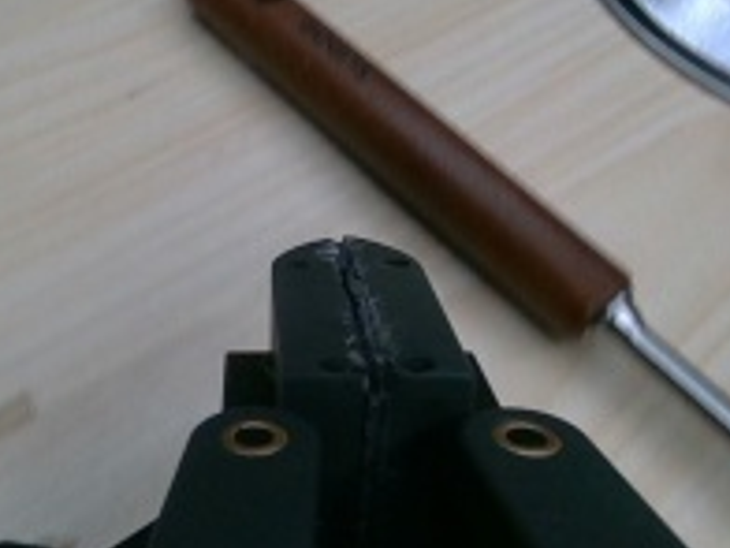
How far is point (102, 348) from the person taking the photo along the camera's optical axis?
152 millimetres

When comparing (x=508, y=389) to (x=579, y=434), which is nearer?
(x=579, y=434)

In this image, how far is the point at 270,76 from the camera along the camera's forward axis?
0.628ft

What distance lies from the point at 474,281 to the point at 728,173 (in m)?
0.07

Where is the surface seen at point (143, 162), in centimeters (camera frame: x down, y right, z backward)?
(-2.5, -5.0, -17.7)

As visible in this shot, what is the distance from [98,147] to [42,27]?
1.70 inches

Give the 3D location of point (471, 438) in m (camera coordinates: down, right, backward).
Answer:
(0.015, 0.009, -0.075)

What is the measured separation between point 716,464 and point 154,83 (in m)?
0.14

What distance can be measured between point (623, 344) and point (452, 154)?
0.05 meters

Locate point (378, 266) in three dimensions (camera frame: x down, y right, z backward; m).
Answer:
(-0.001, 0.001, -0.099)

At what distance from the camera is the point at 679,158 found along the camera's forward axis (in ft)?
0.66

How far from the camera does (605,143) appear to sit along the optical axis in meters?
0.20

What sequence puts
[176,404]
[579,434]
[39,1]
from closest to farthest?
1. [579,434]
2. [176,404]
3. [39,1]

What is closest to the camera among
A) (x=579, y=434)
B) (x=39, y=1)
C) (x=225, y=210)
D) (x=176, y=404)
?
(x=579, y=434)

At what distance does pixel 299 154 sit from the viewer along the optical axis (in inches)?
7.27

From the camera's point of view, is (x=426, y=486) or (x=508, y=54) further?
(x=508, y=54)

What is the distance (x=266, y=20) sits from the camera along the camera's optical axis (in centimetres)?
18.6

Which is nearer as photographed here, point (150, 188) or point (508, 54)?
point (150, 188)

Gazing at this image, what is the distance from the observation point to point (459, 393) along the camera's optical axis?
0.261ft

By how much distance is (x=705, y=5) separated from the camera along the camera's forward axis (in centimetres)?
22.5

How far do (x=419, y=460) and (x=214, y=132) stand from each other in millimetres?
123

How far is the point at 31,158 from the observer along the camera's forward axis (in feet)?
0.57

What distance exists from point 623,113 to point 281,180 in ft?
0.29
